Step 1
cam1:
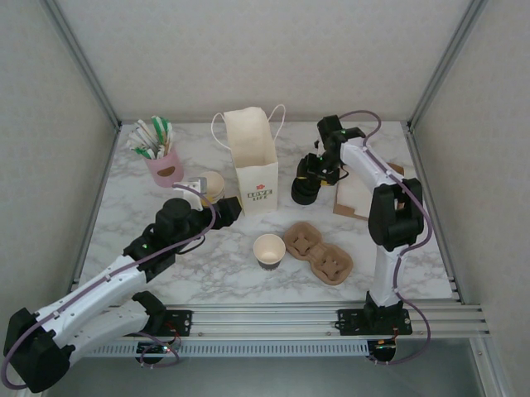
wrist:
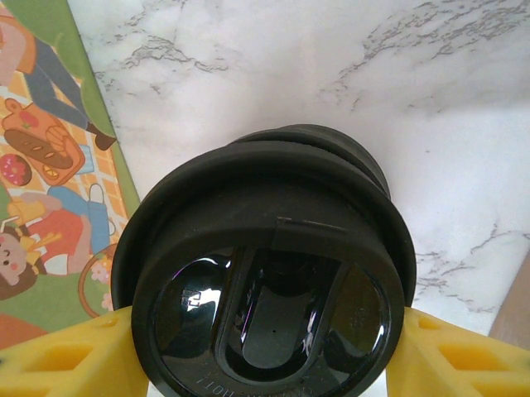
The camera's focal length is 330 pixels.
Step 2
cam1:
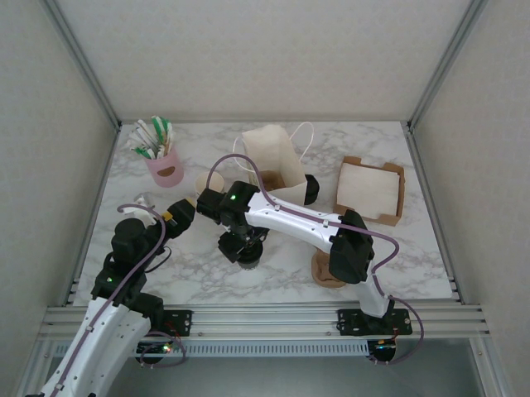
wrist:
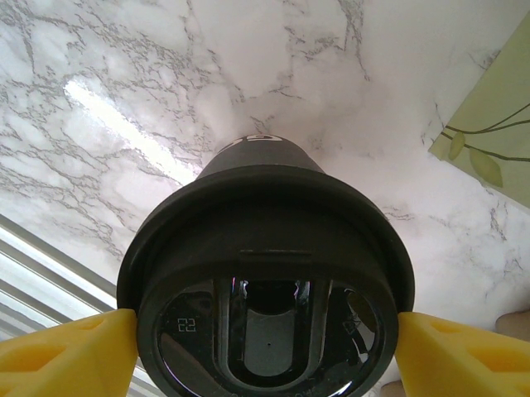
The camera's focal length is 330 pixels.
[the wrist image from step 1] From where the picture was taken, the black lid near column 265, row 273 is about 78 mm away.
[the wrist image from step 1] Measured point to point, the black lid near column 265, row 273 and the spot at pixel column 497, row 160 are 127 mm apart.
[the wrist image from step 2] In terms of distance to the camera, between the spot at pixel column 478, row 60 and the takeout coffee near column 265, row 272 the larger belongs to the spot at pixel column 478, row 60.
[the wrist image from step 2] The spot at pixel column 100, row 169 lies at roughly 191 mm from the camera.
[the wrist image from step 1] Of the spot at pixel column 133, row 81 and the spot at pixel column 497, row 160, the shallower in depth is the spot at pixel column 497, row 160.
